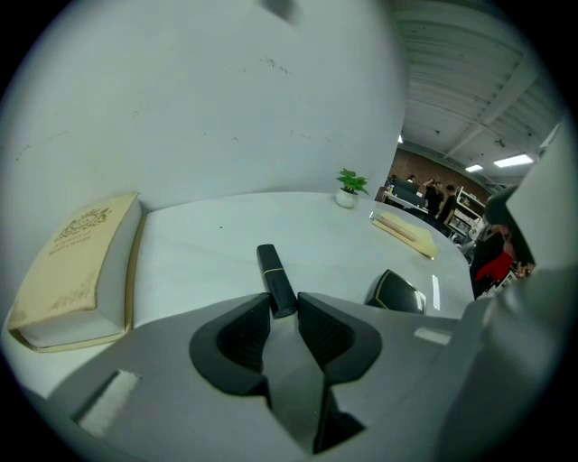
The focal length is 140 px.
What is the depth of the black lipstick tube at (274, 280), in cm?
12.8
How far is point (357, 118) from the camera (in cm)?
47.2
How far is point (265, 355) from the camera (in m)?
0.077
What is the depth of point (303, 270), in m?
0.153
